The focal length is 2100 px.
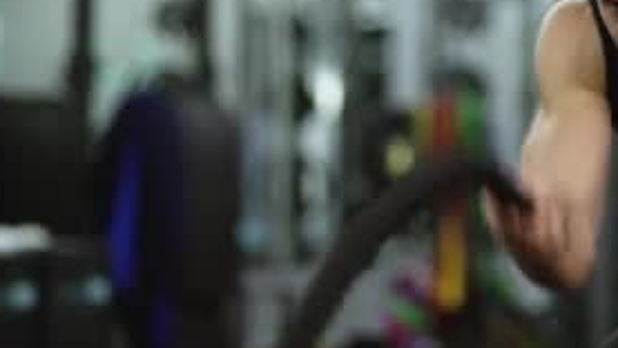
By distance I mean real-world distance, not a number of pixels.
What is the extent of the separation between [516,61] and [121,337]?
348 centimetres

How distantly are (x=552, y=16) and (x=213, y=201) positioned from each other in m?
4.72

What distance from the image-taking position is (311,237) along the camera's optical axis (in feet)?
28.3

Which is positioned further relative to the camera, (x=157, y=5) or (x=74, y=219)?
(x=157, y=5)

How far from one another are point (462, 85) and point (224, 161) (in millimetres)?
1821

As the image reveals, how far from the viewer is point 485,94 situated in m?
8.92

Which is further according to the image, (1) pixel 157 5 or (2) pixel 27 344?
(1) pixel 157 5

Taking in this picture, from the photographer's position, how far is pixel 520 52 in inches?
388

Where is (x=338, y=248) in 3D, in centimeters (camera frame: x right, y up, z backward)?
(2, -5, -153)

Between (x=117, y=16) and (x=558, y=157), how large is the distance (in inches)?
248

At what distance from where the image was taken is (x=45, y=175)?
22.2ft

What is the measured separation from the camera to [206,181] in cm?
708

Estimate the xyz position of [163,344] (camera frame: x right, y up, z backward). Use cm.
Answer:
(-49, -58, -726)

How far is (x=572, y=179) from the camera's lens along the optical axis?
2.28 meters

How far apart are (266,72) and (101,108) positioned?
0.88 metres

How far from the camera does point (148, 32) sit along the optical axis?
28.5ft

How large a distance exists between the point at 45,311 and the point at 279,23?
2.19m

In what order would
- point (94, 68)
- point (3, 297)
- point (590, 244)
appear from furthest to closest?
1. point (94, 68)
2. point (3, 297)
3. point (590, 244)

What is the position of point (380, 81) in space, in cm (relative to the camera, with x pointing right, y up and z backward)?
(30, 39, -894)

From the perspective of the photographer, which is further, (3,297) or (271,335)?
(271,335)

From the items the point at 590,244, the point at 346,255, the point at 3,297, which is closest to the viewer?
the point at 346,255

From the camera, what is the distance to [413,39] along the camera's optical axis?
31.7 feet

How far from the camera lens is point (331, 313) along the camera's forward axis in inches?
59.2
